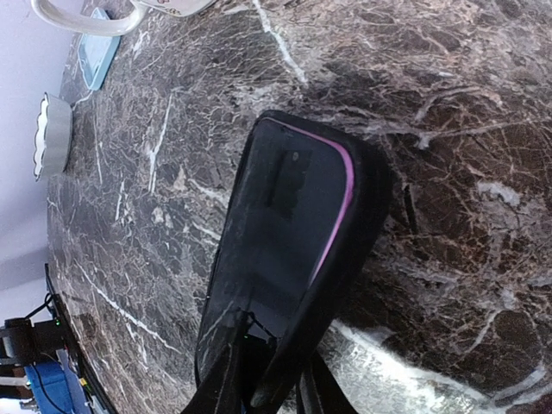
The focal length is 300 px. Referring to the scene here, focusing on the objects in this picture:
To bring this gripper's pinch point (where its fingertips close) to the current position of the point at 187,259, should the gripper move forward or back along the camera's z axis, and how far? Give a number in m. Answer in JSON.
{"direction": "forward", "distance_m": 0.080}

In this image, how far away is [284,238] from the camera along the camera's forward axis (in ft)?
0.277

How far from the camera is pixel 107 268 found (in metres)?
0.266

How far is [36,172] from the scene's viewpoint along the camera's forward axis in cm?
38.7

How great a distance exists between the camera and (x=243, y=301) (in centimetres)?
9.6

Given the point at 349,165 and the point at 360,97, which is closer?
the point at 349,165

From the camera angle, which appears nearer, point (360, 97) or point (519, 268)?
point (519, 268)

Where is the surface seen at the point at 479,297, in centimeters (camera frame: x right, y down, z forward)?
(7.0, 3.0, 7.8)

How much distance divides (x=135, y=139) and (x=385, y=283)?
20.5cm

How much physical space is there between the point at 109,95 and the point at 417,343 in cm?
32.3

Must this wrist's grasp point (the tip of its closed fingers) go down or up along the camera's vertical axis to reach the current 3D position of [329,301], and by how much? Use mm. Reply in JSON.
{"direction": "up", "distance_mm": 28}

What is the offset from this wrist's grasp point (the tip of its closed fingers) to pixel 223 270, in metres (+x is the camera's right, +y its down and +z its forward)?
(-0.017, -0.028, 0.016)

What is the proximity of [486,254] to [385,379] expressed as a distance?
6.2 cm

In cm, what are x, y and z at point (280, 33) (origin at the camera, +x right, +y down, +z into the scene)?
(0.6, -8.4, 12.5)

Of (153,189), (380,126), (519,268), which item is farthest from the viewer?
(153,189)

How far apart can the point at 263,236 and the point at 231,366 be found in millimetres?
41

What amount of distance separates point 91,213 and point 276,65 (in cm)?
27.0

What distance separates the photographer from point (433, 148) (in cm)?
8.8

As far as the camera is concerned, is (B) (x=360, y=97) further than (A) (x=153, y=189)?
No

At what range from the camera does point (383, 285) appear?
3.95 inches

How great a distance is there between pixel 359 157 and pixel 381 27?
0.067 meters

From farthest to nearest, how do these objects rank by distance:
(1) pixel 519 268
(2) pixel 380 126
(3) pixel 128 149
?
(3) pixel 128 149, (2) pixel 380 126, (1) pixel 519 268

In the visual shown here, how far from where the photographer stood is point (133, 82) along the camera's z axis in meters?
0.224

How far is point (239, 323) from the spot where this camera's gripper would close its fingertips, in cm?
1.6

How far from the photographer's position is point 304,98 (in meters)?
0.119

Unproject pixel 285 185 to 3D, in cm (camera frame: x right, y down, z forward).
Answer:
(0.5, -0.7, 8.8)

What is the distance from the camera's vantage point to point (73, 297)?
1.266ft
